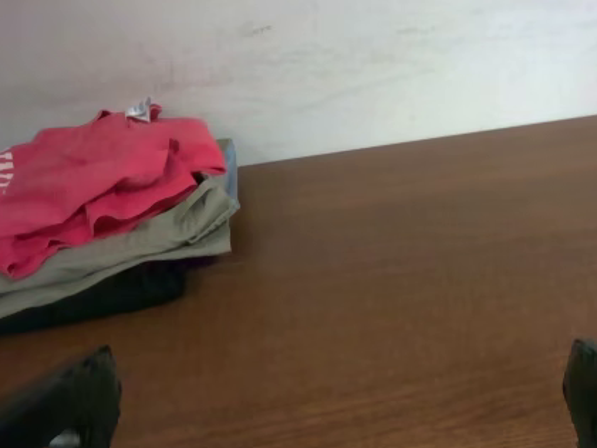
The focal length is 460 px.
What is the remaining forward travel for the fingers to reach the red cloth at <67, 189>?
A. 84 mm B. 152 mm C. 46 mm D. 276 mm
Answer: D. 276 mm
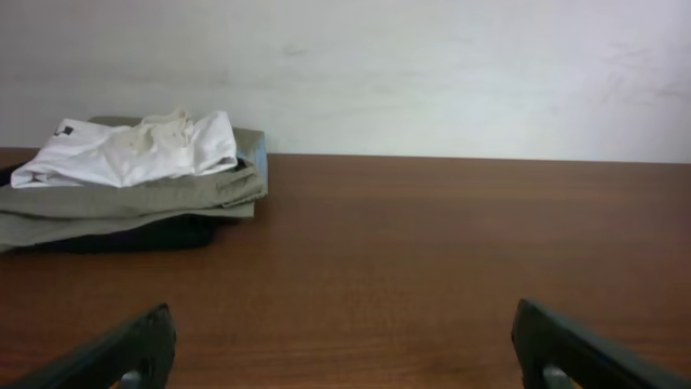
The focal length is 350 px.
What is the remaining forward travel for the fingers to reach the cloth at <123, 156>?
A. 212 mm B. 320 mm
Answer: B. 320 mm
